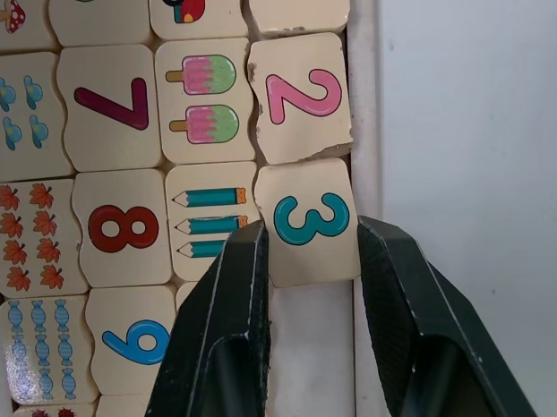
Q: Tell me how far into the scene point (188, 231) sits, measured from the camera. Report lengths in mm. No need to be exact.
A: About 104mm.
Q: Is point (4, 187) less than 200mm from the camera? True or false?
A: True.
Q: Camera distance of the puzzle board at (364, 101)? Report lengths in mm. No need to be exact.
A: About 100mm.
